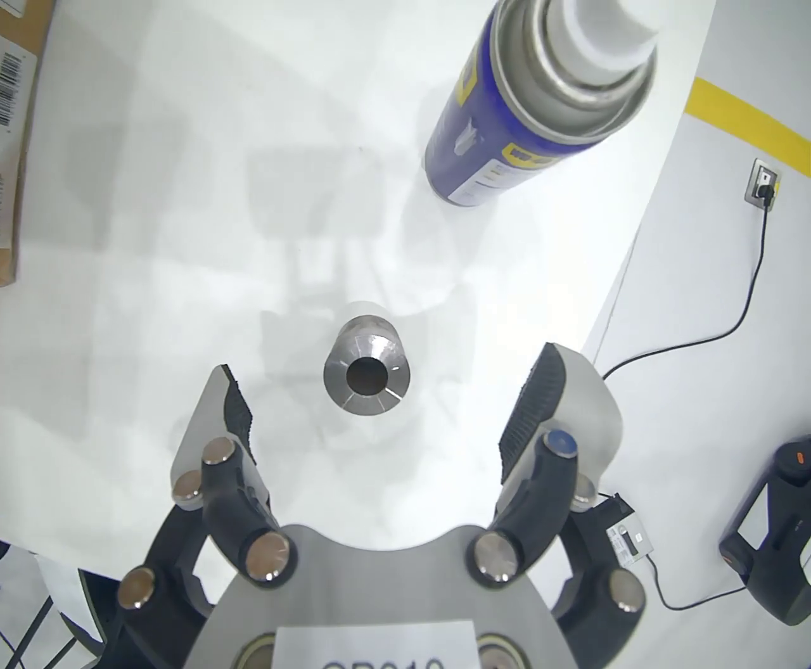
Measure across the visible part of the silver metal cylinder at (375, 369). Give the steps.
Physical size: about 3.7 cm
Endpoints: (331, 349), (409, 385)
Size in the image = sqrt((409 - 331)^2 + (385 - 349)^2) = 86 px
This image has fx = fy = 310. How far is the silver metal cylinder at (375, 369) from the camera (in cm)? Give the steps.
Distance = focal length * physical size / size in the image = 310 * 3.7 / 86 = 13.3 cm
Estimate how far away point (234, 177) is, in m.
0.160
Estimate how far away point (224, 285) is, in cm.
17.3
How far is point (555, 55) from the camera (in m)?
0.064
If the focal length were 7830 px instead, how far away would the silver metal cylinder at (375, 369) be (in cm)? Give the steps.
Distance = focal length * physical size / size in the image = 7830 * 3.7 / 86 = 336.9 cm
